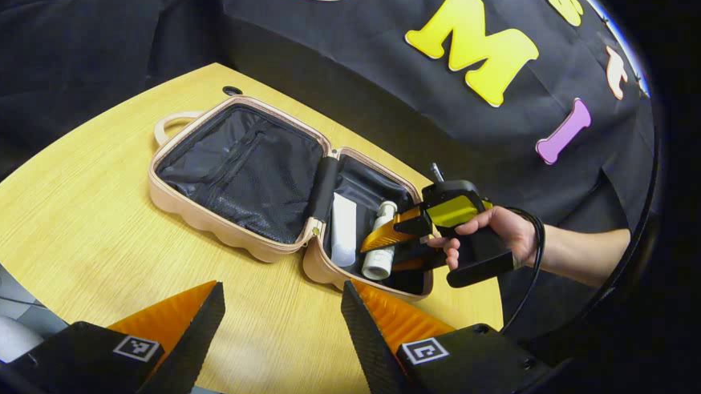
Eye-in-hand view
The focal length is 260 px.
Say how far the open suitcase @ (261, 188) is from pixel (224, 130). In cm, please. 12.5 centimetres.
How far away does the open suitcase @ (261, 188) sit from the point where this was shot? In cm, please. 30.3 centimetres.
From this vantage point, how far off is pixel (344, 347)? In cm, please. 27.5 centimetres.
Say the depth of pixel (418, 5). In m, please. 0.436 metres.
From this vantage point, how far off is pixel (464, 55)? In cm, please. 51.8 centimetres.
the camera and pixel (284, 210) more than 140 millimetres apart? Yep.
